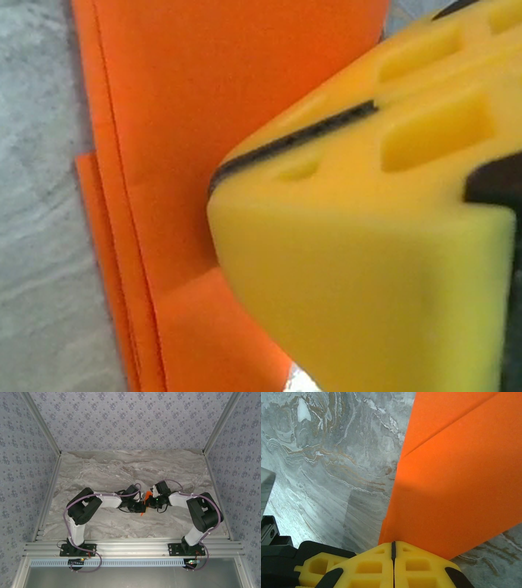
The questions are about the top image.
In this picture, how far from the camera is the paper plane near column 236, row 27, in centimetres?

7.0

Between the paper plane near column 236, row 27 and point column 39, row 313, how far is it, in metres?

0.040

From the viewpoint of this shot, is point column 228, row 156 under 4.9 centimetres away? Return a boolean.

False

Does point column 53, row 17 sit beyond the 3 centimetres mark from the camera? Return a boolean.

True

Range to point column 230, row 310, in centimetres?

7.8

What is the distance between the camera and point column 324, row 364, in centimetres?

5.8

